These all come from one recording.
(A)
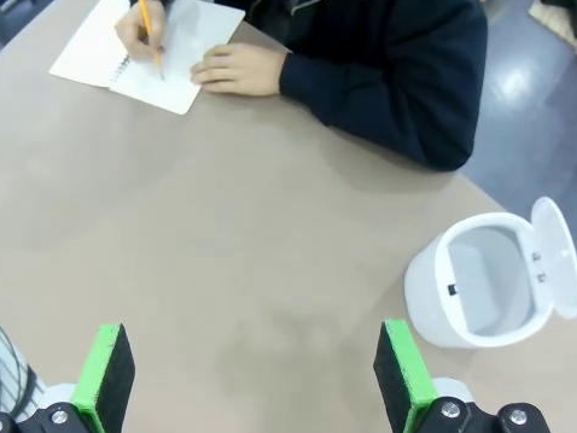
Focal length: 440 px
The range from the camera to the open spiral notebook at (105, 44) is 65.0 cm.
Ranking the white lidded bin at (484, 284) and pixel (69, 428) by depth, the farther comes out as the white lidded bin at (484, 284).
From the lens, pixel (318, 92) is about 55.2 cm away.
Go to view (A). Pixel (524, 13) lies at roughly 174.3 cm from the camera.
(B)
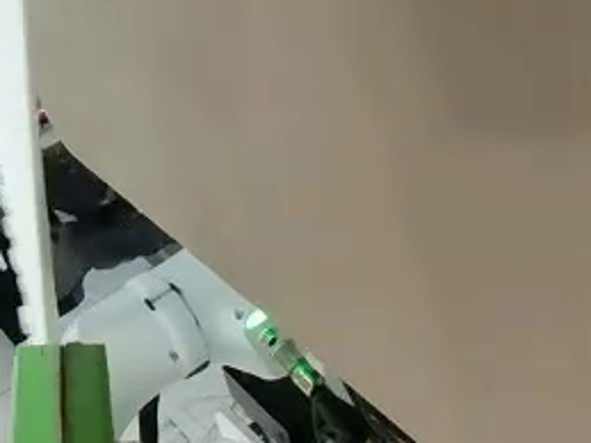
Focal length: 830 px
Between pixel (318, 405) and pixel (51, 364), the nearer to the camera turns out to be pixel (51, 364).
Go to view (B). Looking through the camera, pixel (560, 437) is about 35.0 cm away.
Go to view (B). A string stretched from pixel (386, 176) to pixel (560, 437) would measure 14.0 cm.
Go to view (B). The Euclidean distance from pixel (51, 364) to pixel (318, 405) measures 72.4 cm.
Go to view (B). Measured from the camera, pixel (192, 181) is 56.2 cm away.
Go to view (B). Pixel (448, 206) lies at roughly 33.7 cm from the camera.
